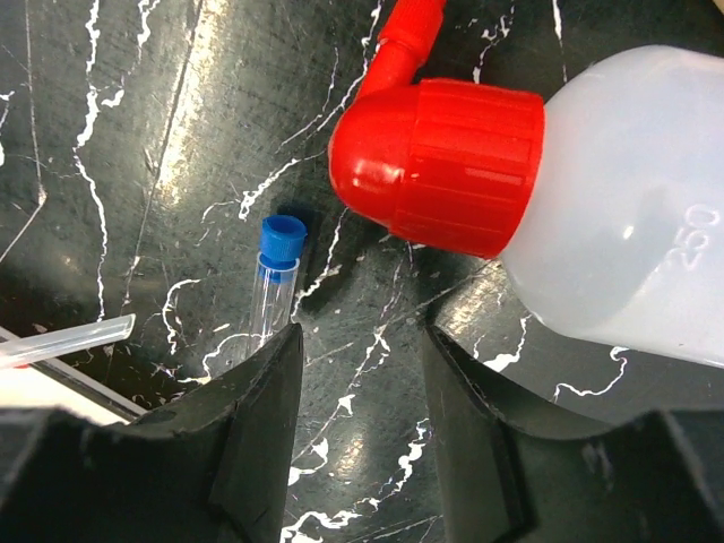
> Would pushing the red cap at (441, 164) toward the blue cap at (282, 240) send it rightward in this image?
No
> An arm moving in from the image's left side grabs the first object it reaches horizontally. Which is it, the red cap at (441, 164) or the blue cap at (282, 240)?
The blue cap
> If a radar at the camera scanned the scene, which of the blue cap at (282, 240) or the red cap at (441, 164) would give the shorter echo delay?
The red cap
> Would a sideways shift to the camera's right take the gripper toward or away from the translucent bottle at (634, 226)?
Toward
